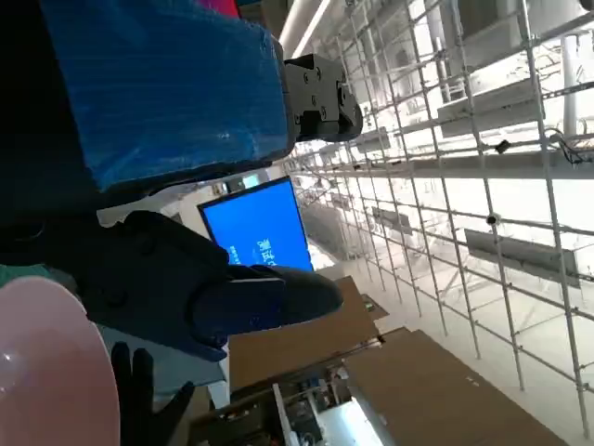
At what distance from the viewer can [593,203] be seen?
240.3 centimetres

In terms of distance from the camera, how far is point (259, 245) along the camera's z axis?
4.521 feet

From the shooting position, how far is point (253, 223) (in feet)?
4.471

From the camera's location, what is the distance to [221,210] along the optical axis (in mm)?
1326
